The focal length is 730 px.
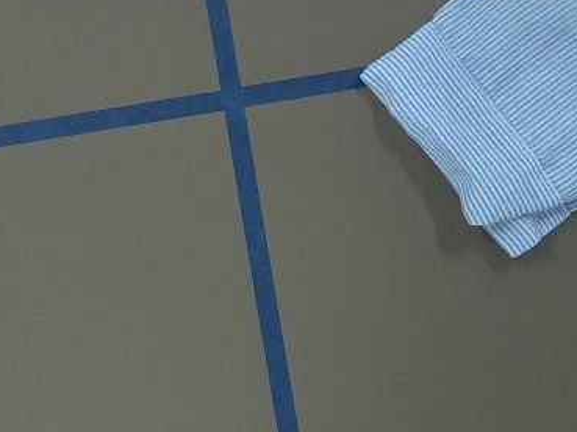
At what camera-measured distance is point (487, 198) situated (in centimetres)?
33.9

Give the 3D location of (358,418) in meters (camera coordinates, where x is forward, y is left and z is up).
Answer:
(0.353, -0.034, -0.098)

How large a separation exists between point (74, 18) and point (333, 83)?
0.422ft

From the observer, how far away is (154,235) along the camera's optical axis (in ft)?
1.146

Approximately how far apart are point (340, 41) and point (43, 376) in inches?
8.48

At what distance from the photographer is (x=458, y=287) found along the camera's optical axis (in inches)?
13.98

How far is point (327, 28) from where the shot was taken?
1.156ft

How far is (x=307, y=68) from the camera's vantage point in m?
0.352

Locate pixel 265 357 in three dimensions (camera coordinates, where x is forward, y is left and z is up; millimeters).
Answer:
(351, 11, -68)

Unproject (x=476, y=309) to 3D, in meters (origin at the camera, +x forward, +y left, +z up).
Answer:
(0.355, -0.091, -0.045)

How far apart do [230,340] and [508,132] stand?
16.7 centimetres

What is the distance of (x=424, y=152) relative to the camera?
1.164ft

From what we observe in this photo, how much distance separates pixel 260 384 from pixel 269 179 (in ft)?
0.325

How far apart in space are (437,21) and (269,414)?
0.207 m

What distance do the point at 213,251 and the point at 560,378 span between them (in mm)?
180

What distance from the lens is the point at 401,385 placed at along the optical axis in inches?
13.92

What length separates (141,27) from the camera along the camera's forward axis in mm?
349

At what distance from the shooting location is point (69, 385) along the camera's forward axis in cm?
34.8
